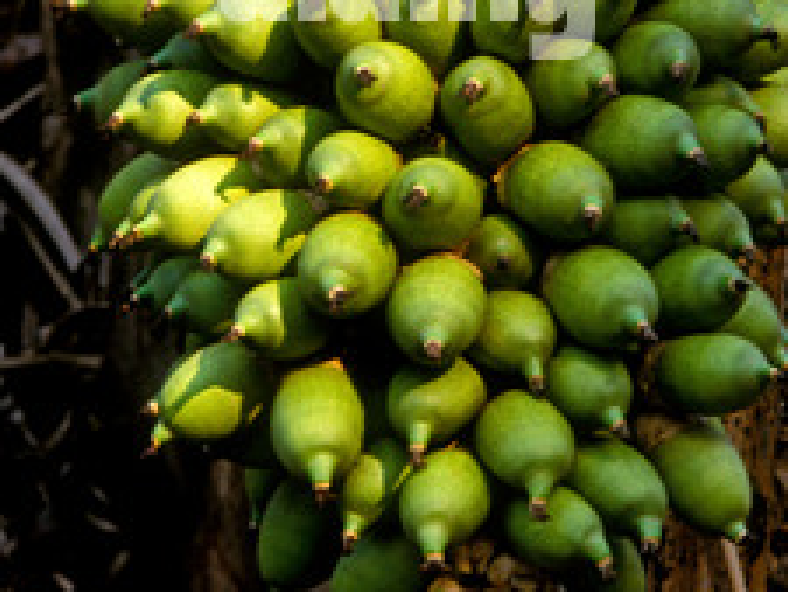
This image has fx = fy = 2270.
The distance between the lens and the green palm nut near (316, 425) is 34.7 inches.
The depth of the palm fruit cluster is 35.9 inches.
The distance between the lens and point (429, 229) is 35.4 inches.
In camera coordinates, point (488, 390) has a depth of 36.1 inches.
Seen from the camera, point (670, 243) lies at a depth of 36.0 inches.
